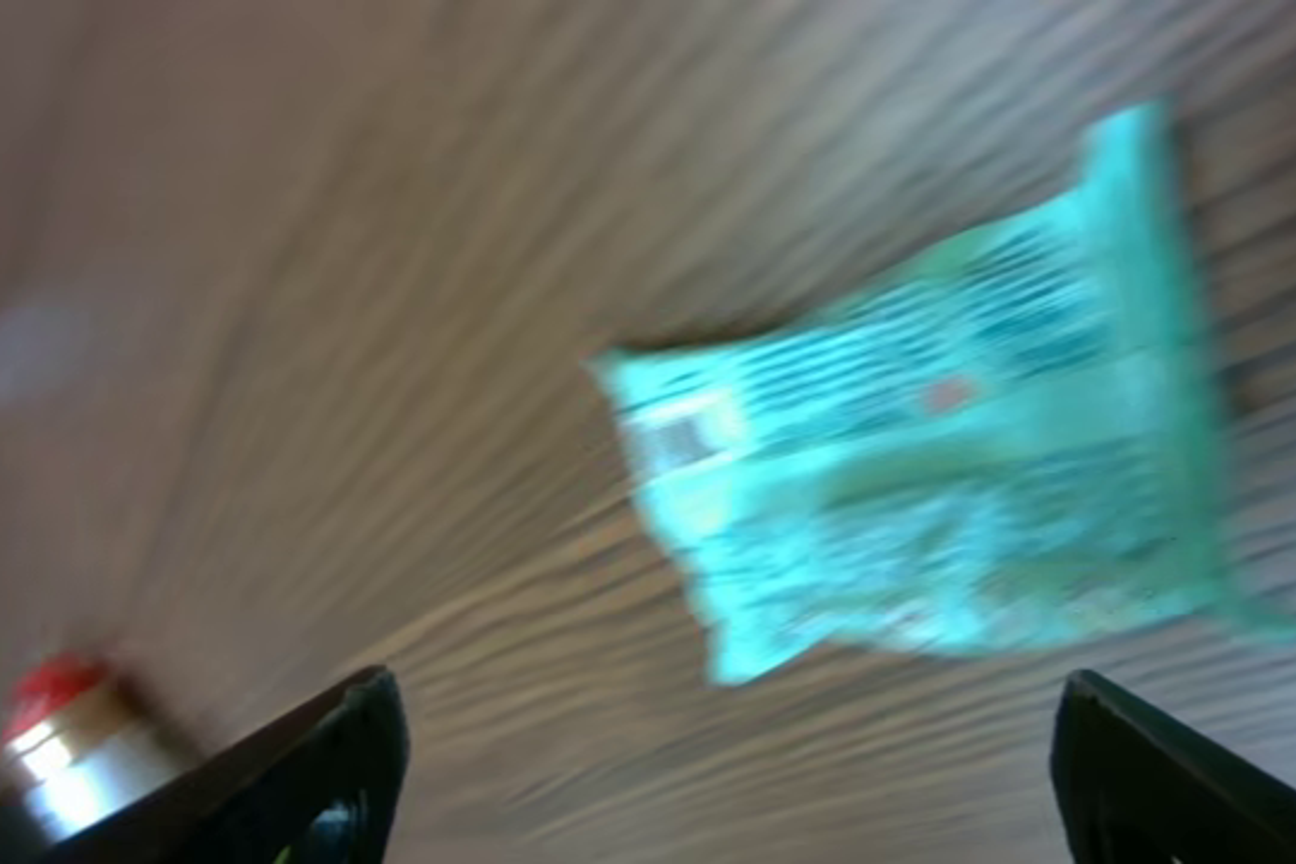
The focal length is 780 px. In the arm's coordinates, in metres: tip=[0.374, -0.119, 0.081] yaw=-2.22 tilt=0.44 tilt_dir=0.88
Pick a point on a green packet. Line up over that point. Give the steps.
Green packet: pixel (927, 466)
Where the gripper would land: (895, 450)
Gap right in the picture ≈ 0.007 m
Gap up in the picture ≈ -0.003 m
Picture right, in the arm's axes = (cos(yaw), sin(yaw)) = (cos(-2.22), sin(-2.22)) = (-0.605, -0.797)
Picture up, in the arm's axes = (-sin(yaw), cos(yaw)) = (0.797, -0.605)
Move = gap right · picture right + gap up · picture up = 0.007 · (-0.605, -0.797) + (-0.003) · (0.797, -0.605) = (-0.007, -0.004) m
New position = tip + move = (0.374, -0.119) + (-0.007, -0.004) = (0.367, -0.123) m
Distance to move = √((-0.007)² + (-0.004)²) = 0.008 m
Lined up already (within 0.02 m)? 0.008 < 0.02, so yes
